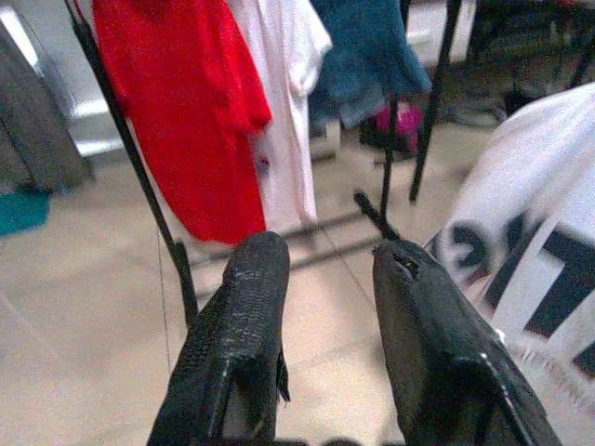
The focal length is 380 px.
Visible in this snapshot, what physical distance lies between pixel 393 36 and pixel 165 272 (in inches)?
31.24

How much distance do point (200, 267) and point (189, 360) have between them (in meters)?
1.03

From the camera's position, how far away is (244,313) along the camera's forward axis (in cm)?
6.4

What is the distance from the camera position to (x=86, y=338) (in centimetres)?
89.9

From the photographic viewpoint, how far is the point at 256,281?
0.07 metres

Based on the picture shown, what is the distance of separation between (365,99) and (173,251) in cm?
57.1

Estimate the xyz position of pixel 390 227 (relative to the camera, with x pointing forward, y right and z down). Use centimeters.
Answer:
(110.2, 26.8, 1.0)

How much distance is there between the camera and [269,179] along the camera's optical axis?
839mm

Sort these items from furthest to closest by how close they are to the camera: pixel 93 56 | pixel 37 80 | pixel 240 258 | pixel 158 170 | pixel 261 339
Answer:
pixel 37 80 → pixel 158 170 → pixel 93 56 → pixel 240 258 → pixel 261 339

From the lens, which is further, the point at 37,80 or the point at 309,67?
the point at 37,80

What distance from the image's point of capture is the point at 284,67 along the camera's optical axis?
67.3 centimetres

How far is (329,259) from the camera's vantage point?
103.9cm

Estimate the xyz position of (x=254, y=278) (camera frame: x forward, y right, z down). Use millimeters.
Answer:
(73, -9, 11)

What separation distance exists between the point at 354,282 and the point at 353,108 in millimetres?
435

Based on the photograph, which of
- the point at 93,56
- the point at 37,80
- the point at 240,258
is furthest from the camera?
the point at 37,80

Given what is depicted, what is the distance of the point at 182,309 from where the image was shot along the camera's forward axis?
94.4cm

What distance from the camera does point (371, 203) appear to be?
1201 millimetres

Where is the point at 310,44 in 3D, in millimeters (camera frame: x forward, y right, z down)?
(647, 21, -309)

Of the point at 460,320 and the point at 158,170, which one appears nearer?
the point at 460,320

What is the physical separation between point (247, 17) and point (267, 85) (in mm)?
119

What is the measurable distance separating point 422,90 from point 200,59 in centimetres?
41.5

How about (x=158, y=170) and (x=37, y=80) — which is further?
(x=37, y=80)

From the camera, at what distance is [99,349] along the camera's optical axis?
87.7cm
